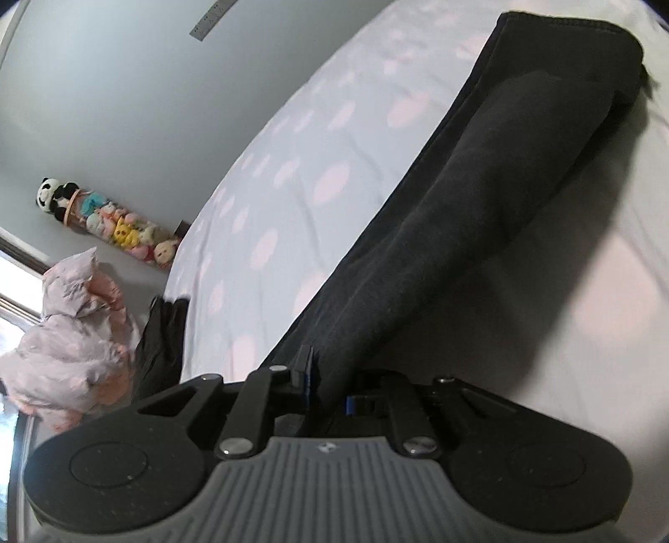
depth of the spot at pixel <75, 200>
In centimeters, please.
146.8 centimeters.
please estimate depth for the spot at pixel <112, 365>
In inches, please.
41.9 inches.
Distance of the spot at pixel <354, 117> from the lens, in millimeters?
480 millimeters.
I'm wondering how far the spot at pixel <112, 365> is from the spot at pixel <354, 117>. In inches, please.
50.9 inches.
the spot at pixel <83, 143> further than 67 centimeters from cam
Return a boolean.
True
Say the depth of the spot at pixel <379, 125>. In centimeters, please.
41.0 centimeters.
